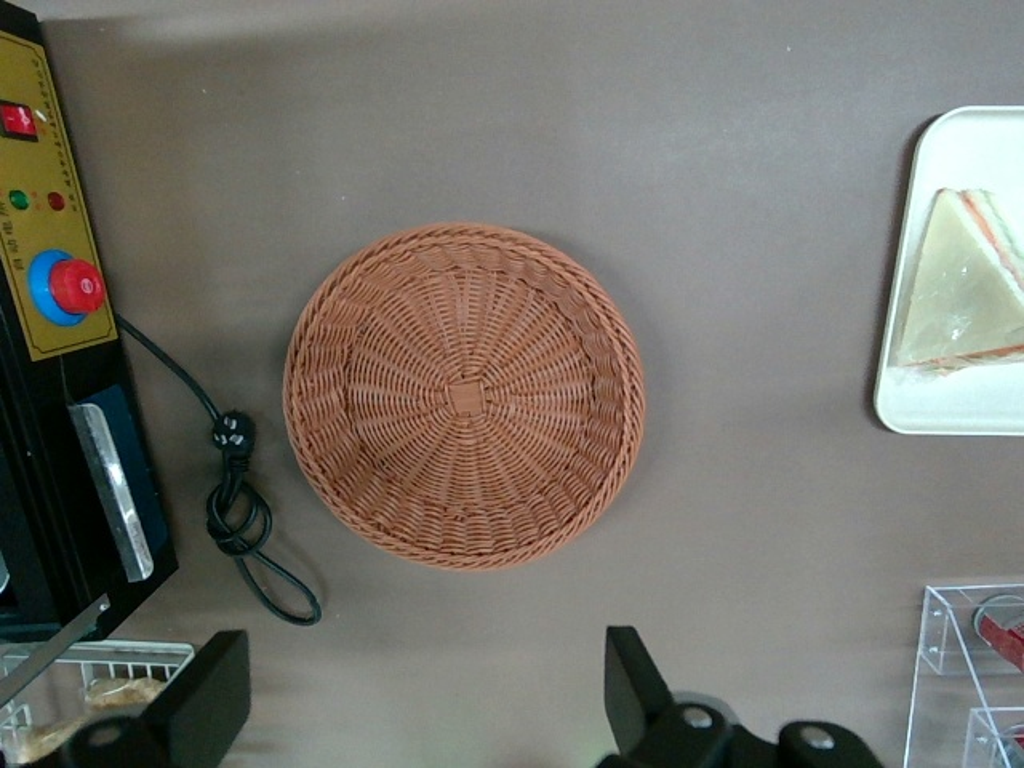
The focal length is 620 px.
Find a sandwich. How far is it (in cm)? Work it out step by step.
Location: (960, 288)
Endpoints: (960, 191), (960, 367)
Size in pixels = 367 − 191 = 176 px
True size ≈ 14.1 cm
Depth = focal length × true size / size in pixels = 620 × 14.1 / 176 = 49.7 cm
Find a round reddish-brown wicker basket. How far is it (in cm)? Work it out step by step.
Location: (464, 397)
Endpoints: (285, 385), (643, 406)
Size in pixels = √((643 − 285)² + (406 − 385)²) = 359 px
True size ≈ 29.0 cm
Depth = focal length × true size / size in pixels = 620 × 29.0 / 359 = 50.1 cm
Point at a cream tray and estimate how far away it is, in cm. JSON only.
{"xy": [960, 404], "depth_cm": 54.1}
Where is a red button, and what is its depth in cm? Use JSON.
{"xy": [82, 288], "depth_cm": 47.2}
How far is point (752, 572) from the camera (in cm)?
59.4
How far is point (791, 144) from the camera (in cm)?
49.3
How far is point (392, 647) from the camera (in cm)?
63.1
